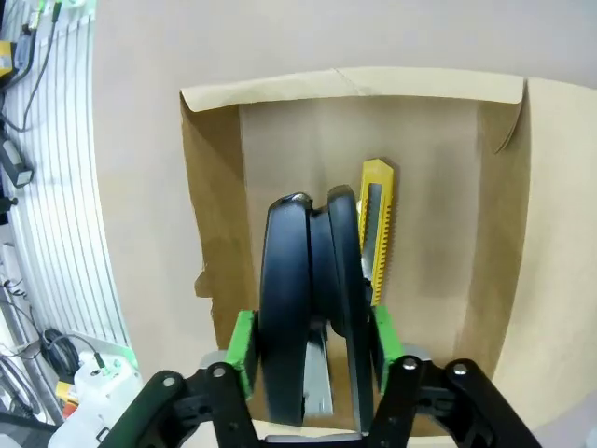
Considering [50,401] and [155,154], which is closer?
[155,154]

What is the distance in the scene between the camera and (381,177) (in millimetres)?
235

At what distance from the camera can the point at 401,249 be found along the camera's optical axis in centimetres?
25.0

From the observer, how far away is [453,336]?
0.846 feet

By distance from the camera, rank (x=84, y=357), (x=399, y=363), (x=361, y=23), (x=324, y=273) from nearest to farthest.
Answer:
(x=399, y=363), (x=324, y=273), (x=361, y=23), (x=84, y=357)

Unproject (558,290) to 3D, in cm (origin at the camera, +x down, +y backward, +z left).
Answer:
(3.4, -15.0, -14.9)

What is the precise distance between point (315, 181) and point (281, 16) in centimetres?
13.4

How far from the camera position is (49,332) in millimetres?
611

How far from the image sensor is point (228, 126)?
230 millimetres

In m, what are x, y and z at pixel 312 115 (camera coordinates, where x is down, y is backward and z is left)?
(-0.086, -0.239, -0.010)

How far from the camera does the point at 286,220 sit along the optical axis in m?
0.120

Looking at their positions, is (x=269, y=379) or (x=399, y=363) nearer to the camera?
(x=399, y=363)

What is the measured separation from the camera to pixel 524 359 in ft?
0.539

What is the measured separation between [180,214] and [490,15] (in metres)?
0.307

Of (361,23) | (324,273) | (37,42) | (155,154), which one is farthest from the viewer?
(37,42)

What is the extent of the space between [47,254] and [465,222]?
0.716m

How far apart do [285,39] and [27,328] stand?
847mm

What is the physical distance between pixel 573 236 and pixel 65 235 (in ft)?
2.280

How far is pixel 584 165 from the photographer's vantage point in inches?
5.13

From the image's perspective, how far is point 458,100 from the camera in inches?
8.29

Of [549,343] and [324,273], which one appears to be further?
[549,343]

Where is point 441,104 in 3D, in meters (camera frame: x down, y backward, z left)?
(-0.091, -0.214, -0.102)

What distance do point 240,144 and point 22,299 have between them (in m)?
0.746
